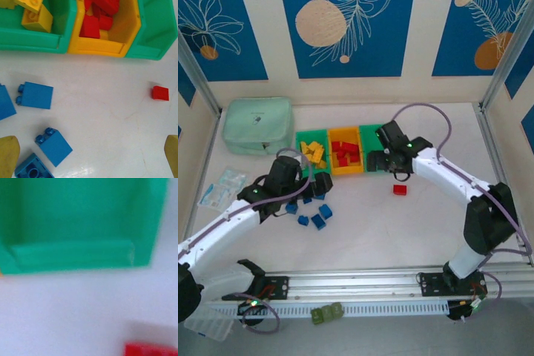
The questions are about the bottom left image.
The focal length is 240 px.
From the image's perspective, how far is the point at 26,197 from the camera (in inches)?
8.82

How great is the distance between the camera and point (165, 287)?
21.9 centimetres

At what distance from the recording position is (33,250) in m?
0.178

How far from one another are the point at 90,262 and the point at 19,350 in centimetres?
11.2

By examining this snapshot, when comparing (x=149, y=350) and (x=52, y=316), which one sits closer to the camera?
(x=149, y=350)

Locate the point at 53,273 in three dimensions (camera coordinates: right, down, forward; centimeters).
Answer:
(-3.3, 0.6, 22.3)

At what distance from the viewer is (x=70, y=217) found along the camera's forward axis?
0.731 ft

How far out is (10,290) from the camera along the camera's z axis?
22.3 cm

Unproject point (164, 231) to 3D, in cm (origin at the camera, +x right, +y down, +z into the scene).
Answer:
(6.7, -3.1, 22.3)

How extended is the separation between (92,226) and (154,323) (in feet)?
0.338

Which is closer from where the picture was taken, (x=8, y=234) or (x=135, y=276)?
(x=8, y=234)

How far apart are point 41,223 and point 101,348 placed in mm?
128

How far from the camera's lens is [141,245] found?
0.176 m

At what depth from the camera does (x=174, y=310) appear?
0.713ft

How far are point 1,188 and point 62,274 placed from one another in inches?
3.59

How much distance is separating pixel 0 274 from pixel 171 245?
0.493 feet

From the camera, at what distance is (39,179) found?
0.225 meters

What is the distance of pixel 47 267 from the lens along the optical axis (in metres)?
0.189

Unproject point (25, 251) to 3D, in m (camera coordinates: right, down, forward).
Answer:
(-0.048, -0.012, 0.178)

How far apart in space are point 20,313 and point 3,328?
0.023 m
